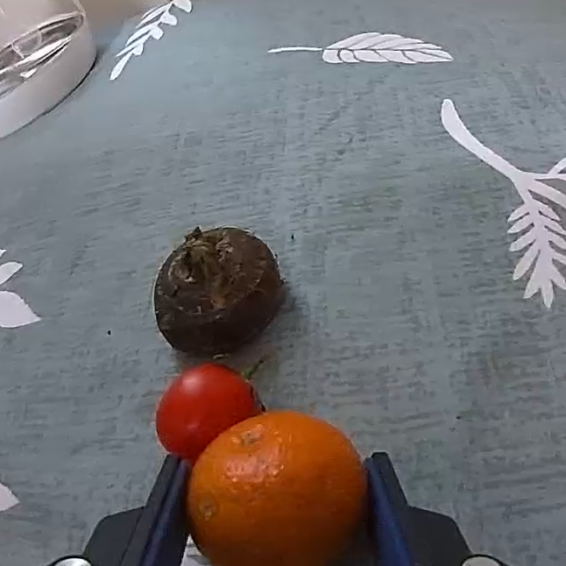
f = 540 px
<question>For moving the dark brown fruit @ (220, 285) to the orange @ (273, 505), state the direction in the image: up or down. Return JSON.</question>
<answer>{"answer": "down"}</answer>
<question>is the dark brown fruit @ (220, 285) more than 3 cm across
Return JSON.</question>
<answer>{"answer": true}</answer>
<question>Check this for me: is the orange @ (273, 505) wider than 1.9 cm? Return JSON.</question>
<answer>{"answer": true}</answer>
